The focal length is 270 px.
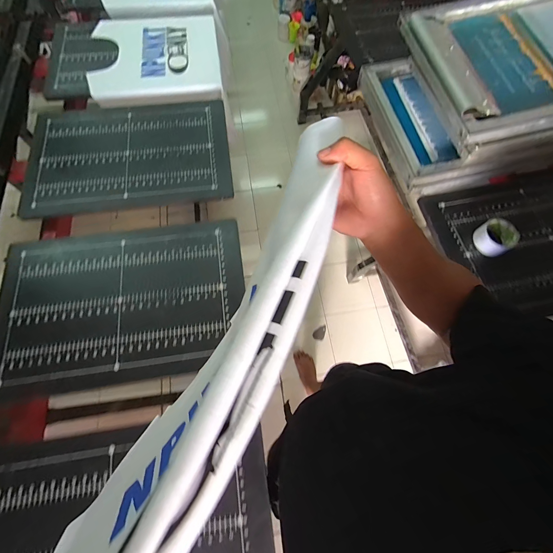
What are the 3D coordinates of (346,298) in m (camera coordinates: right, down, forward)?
(0.438, 0.135, 1.696)

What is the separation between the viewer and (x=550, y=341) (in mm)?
280

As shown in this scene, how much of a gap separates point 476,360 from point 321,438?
0.265 m

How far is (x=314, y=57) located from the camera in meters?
2.308

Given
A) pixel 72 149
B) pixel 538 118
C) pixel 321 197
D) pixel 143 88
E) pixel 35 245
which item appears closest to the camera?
pixel 321 197

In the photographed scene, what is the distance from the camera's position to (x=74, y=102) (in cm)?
107.1

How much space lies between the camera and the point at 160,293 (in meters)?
0.691

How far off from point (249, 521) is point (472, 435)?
0.453 m

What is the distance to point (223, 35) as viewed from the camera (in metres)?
1.249

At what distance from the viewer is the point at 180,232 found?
2.476 feet

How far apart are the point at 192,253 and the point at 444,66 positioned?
31.99 inches

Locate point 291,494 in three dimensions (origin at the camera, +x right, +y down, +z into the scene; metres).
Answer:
(0.024, 0.350, 0.433)

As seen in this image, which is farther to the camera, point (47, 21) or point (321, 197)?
point (47, 21)

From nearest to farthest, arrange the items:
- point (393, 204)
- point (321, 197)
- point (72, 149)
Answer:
point (321, 197)
point (393, 204)
point (72, 149)

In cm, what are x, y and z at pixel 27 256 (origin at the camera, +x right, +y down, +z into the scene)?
(-65.2, -5.2, 70.7)

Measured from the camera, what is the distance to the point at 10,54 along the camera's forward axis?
0.971 meters

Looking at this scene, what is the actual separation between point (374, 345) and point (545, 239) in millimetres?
1027

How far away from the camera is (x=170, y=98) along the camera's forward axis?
3.177ft

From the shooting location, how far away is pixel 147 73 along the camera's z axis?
1.003 m

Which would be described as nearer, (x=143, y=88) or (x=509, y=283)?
(x=509, y=283)

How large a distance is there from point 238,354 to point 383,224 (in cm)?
20.9

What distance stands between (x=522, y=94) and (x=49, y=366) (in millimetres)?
1325
